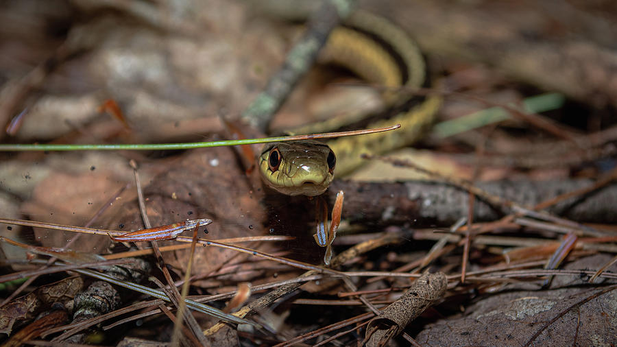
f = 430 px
What depth would a depth sensor at the camera report for the brown leaf near (201, 199)?
Answer:
I'd estimate 85 mm.
